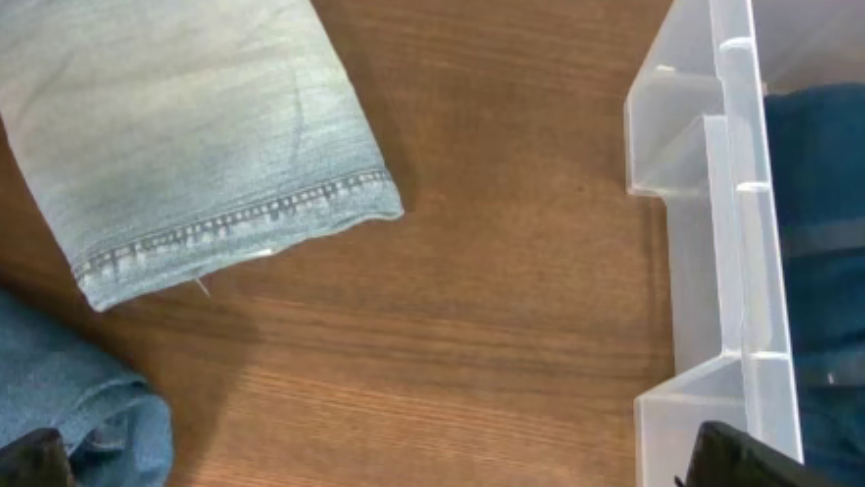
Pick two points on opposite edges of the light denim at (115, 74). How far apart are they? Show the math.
True size ~ 16.0 cm
Edges: (0, 113), (313, 9)
Apparent size = sqrt((313 - 0)**2 + (113 - 9)**2) = 330 px
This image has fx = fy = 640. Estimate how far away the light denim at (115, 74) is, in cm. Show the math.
Depth = focal length * true size / apparent size = 640 * 16.0 / 330 = 31.0 cm
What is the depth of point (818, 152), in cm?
27.2
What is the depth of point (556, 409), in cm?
29.9
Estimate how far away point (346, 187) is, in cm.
30.3
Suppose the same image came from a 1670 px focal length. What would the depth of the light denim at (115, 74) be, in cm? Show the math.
Depth = focal length * true size / apparent size = 1670 * 16.0 / 330 = 81.0 cm
